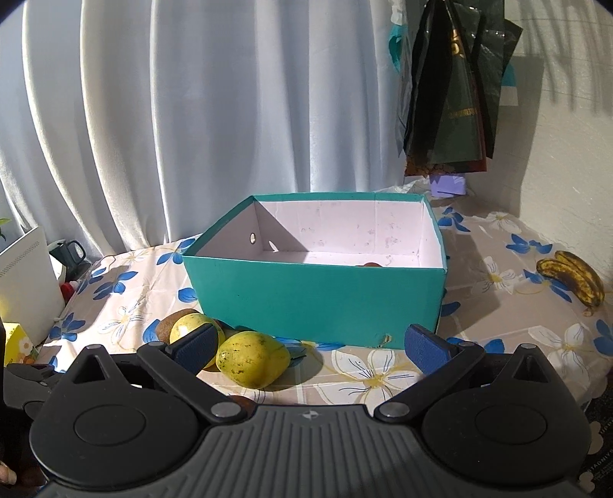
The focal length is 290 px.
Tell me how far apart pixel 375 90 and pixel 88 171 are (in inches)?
27.25

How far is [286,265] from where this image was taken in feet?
0.90

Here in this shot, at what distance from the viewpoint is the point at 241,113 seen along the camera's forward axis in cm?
54.4

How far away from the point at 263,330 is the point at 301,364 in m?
0.07

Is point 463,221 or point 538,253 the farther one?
point 463,221

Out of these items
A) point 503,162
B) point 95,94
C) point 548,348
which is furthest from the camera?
point 503,162

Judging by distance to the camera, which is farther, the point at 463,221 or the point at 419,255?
the point at 463,221

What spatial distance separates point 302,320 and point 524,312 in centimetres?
30.3

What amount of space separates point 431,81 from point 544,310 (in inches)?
15.53

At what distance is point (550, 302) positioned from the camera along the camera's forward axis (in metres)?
0.31

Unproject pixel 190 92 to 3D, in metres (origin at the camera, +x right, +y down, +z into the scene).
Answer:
(-0.243, -0.335, 0.472)

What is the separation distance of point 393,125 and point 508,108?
288 millimetres

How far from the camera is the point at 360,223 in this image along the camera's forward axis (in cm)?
45.7

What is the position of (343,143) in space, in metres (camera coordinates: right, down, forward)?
(0.076, -0.265, 0.622)

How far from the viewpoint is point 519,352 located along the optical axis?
0.07 metres

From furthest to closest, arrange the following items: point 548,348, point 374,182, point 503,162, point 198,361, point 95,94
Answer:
point 374,182
point 503,162
point 95,94
point 548,348
point 198,361

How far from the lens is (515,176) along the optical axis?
19.81 inches

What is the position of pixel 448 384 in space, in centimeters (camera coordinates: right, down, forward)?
(3.6, 3.3, 6.4)

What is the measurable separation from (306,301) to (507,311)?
27.3cm

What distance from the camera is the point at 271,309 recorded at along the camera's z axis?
31.1 cm

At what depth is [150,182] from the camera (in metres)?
0.54

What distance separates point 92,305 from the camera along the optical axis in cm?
42.8

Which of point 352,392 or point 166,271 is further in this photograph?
point 166,271
